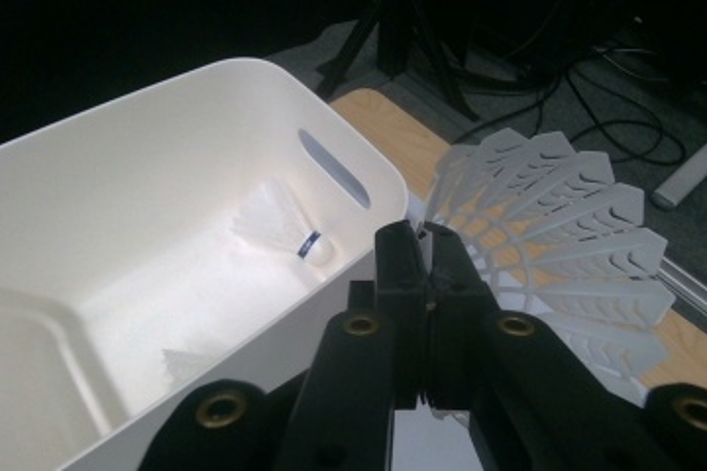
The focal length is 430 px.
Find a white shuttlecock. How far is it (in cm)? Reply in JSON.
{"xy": [271, 222], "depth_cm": 34.9}
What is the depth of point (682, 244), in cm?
116.6
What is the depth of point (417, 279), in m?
0.09
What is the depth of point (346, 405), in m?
0.06
